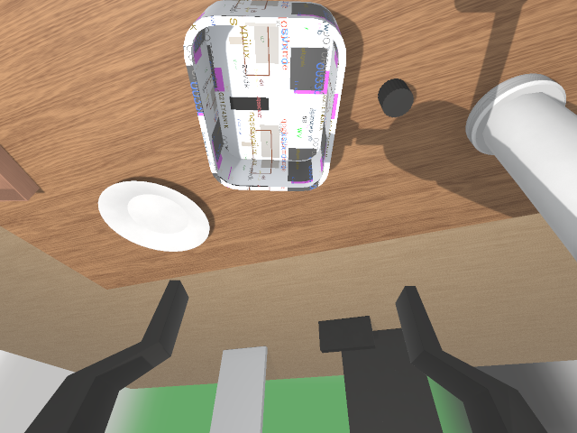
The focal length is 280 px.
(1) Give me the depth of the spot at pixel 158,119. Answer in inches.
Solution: 13.2 inches.
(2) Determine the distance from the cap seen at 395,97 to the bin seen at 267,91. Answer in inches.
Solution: 5.3 inches.
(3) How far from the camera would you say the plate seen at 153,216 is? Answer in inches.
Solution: 18.0 inches.
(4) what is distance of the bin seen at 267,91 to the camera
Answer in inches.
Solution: 12.0 inches.
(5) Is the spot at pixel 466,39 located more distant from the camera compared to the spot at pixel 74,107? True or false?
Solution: False.
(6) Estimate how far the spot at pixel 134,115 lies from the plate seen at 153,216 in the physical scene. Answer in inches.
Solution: 7.0 inches.
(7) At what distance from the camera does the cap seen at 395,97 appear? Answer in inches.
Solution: 11.3 inches.
